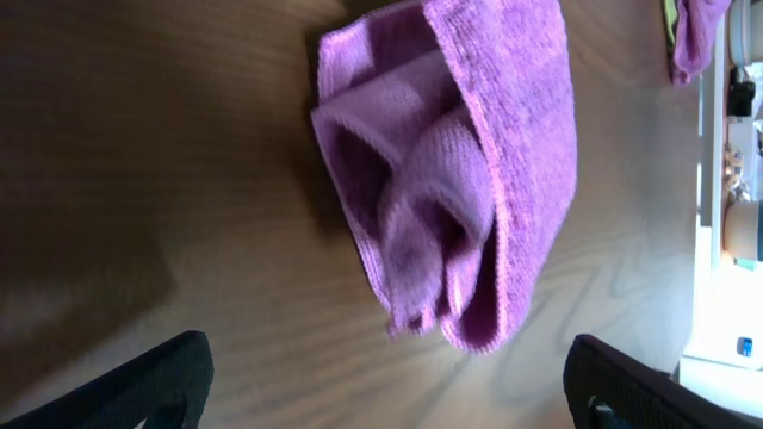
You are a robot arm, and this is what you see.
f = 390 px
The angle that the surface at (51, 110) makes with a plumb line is 90°.
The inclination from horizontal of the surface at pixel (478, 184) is 9°.
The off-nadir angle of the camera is 44°.
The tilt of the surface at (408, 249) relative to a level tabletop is 14°.
